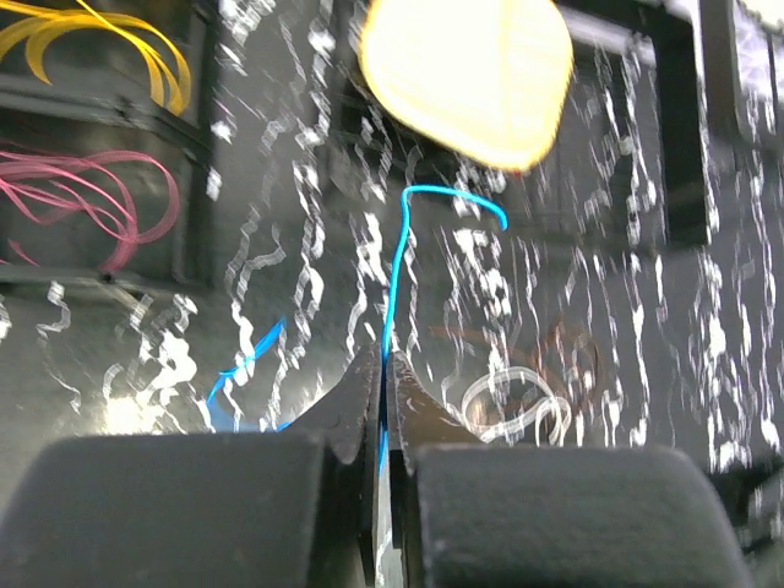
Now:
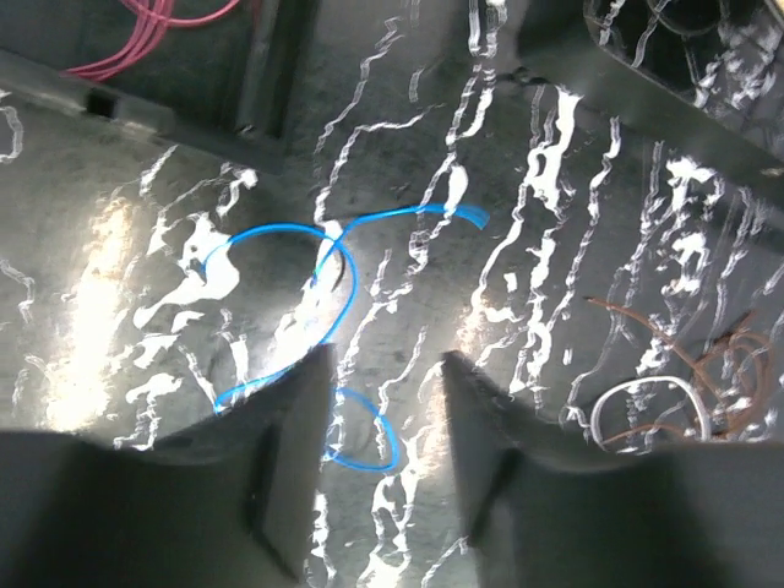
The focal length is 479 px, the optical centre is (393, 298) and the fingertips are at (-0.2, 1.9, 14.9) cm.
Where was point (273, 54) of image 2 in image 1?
[188, 240]
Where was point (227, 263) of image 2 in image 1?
[188, 358]
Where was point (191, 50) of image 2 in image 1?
[149, 250]
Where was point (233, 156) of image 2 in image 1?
[172, 289]
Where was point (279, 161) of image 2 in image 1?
[201, 289]
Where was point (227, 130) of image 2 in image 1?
[167, 278]
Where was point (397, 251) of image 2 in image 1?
[289, 328]
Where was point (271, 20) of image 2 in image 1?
[184, 226]
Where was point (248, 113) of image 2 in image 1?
[178, 269]
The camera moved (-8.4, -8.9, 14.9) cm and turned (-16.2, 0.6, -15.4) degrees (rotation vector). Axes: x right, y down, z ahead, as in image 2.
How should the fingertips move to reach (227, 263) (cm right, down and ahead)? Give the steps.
In image 1: (188, 358)
Lens distortion: small
With the camera's turn undone = (188, 358) rotated by (16.2, -0.6, 15.4) degrees = (187, 164)
Parallax in y = 164 - 263 = -99 px
Pixels from centre = 164 - 298 = -134 px
Depth = (focal length * move down - pixels from centre * move ahead) / parallax = (479 * (-8.9) - (-134) * 14.9) / (-99) = (-4263.1 - (-1996.6)) / (-99) = -2266.5 / (-99) = 22.9 cm
Right of the camera = (x - centre x) * depth / focal length = (227 - 393) * 22.9 / 479 = -7.9 cm
Down from the camera = (y - centre y) * depth / focal length = (263 - 298) * 22.9 / 479 = -1.7 cm
Offset = (right, down, depth) - fingertips = (-7.9, -1.7, 22.9) - (-0.2, 1.9, 14.9) = (-7.7, -3.6, 8.0) cm
Would closing now pinch that exact spot? no
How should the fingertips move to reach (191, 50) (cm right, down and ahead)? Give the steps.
In image 1: (149, 250)
Lens distortion: small
With the camera's turn undone = (149, 250) rotated by (16.2, -0.6, 15.4) degrees = (162, 33)
Parallax in x = 162 - 191 = -29 px
Pixels from centre = 162 - 393 = -231 px
Depth = (focal length * move right - pixels from centre * move ahead) / parallax = (479 * (-8.4) - (-231) * 14.9) / (-29) = (-4023.6 - (-3441.9)) / (-29) = -581.7 / (-29) = 20.1 cm
Right of the camera ≈ -8.5 cm
Down from the camera ≈ -10.6 cm
Offset = (right, down, depth) - fingertips = (-8.5, -10.6, 20.1) - (-0.2, 1.9, 14.9) = (-8.3, -12.5, 5.2) cm
Would closing now pinch that exact spot? no
